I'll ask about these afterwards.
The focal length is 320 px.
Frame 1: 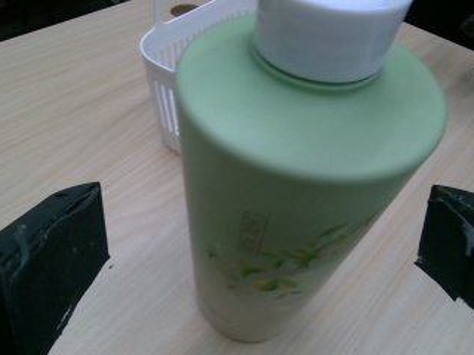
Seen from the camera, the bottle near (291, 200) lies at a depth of 85 mm.
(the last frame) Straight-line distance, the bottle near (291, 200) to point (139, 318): 183 mm.
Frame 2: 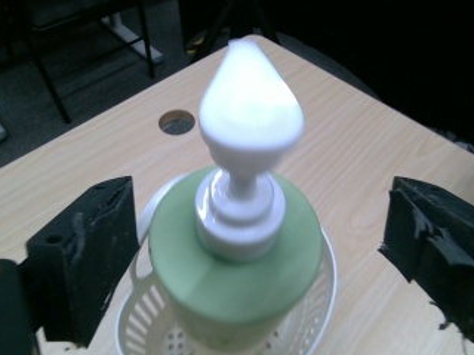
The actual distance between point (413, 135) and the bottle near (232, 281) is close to 417 mm.
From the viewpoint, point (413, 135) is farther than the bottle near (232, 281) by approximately 320 mm.
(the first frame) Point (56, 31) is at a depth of 441 mm.
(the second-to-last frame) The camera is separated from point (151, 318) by 221 mm.
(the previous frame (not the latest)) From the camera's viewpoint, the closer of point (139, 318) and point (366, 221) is point (366, 221).
